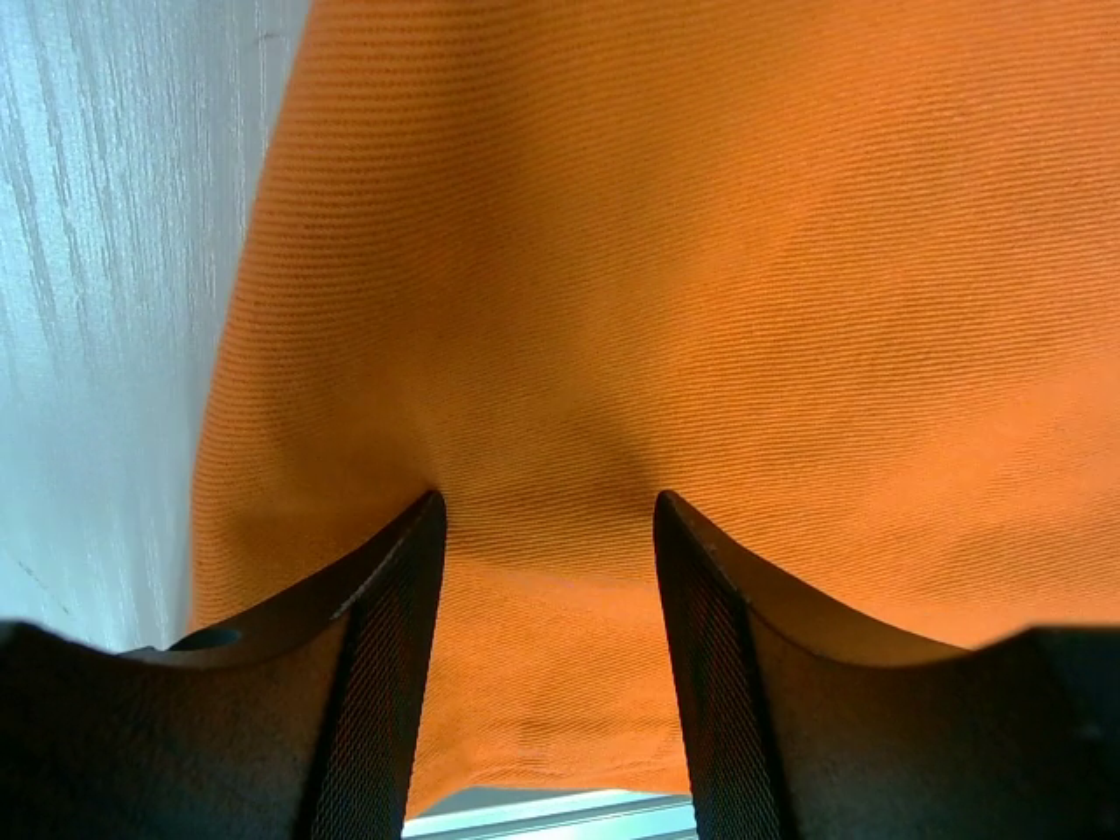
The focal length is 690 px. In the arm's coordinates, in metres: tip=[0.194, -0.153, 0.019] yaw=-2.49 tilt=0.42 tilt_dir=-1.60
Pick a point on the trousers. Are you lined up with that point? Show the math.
Trousers: at (700, 263)
Where the gripper would land: (546, 507)
Offset right in the picture ~ 0.026 m
Offset up in the picture ~ 0.056 m
Picture right, in the arm's axes = (cos(yaw), sin(yaw)) = (cos(-2.49), sin(-2.49)) = (-0.795, -0.606)
Picture up, in the arm's axes = (-sin(yaw), cos(yaw)) = (0.606, -0.795)
Move = offset right * picture right + offset up * picture up = 0.026 * (-0.795, -0.606) + 0.056 * (0.606, -0.795) = (0.013, -0.060) m
New position = tip + move = (0.194, -0.153) + (0.013, -0.060) = (0.207, -0.213) m
Distance to move = sqrt(0.013**2 + (-0.060)**2) = 0.061 m
Lined up (within 0.02 m)? 0.061 >= 0.02, so no
